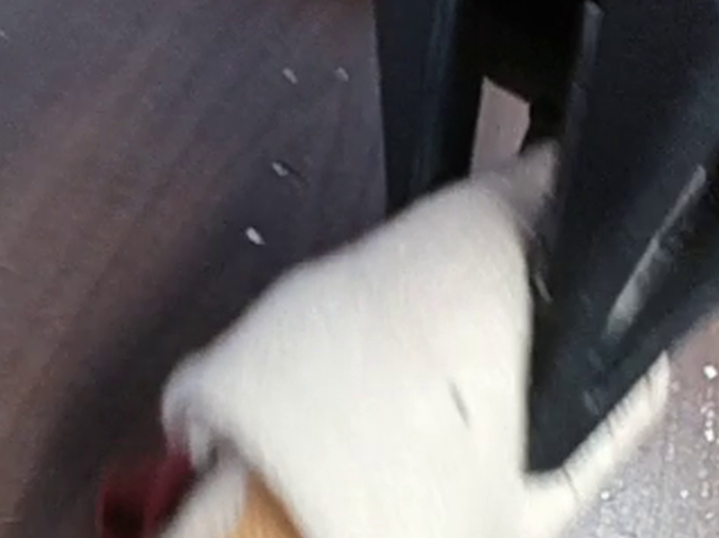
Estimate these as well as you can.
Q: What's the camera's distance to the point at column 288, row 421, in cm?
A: Close to 8 cm.
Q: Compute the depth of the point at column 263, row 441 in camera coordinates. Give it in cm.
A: It's about 8 cm away.
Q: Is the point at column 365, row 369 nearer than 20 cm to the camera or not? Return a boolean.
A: True
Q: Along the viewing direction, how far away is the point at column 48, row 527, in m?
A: 0.13 m from the camera.
